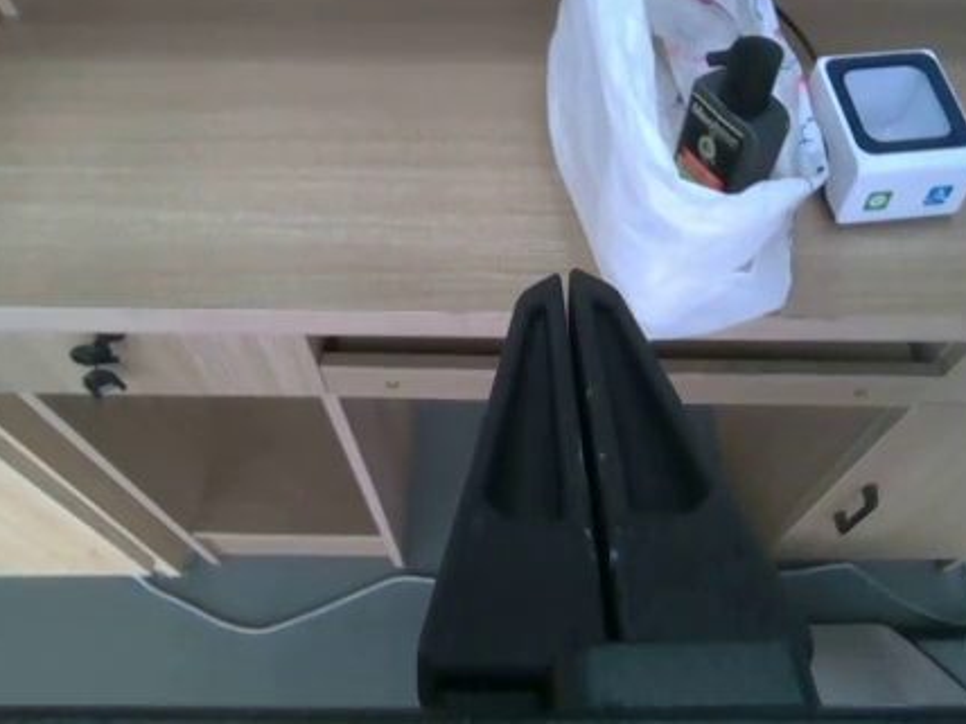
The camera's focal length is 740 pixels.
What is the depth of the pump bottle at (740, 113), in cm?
46.4
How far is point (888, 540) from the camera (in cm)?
96.9
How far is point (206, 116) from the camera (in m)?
0.61
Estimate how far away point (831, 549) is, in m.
1.00
